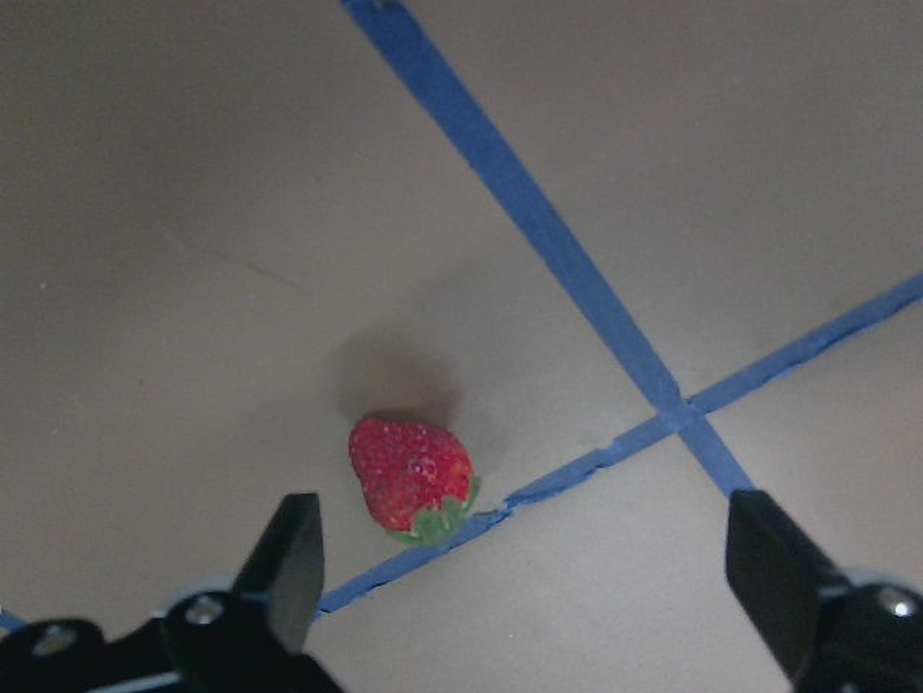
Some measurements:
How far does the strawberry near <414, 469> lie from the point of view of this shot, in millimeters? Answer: 178 millimeters
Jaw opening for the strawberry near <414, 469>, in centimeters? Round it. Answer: 3 centimeters
